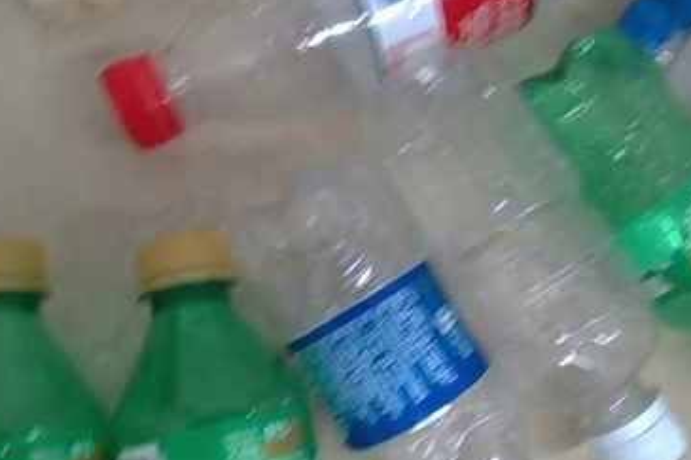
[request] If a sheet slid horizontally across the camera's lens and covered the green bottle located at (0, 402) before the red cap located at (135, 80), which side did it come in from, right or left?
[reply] left
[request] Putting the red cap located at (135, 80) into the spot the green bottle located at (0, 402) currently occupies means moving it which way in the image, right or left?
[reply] left
